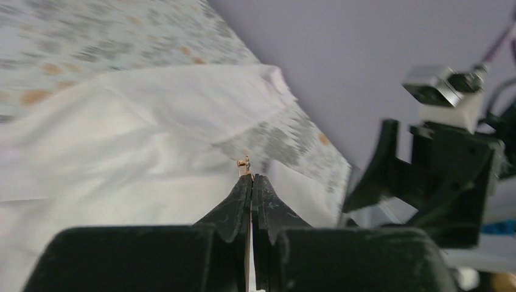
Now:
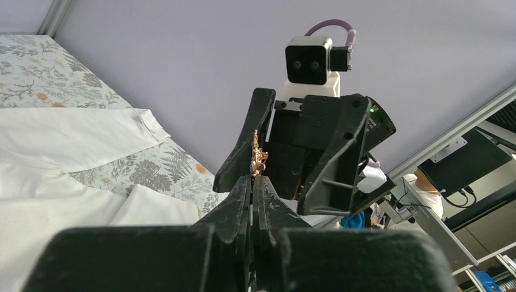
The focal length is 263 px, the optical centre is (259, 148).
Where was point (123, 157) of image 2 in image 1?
[256, 123]
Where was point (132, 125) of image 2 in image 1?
[261, 85]
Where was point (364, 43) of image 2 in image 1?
out of view
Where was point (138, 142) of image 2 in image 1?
[267, 105]
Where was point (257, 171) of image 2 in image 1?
moved
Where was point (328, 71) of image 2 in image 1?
moved
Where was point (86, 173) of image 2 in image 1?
[228, 143]
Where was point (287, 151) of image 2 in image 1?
moved
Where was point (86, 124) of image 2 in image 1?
[223, 84]
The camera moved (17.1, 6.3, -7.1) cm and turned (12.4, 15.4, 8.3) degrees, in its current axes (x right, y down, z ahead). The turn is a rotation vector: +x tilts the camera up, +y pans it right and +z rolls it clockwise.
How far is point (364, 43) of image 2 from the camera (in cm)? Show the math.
Match in image 1: out of view, so can't triangulate
Depth by eye ≈ 68.4 cm
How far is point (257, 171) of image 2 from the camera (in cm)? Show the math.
Match in image 1: it moved, so can't triangulate
Depth by eye ≈ 14.7 cm
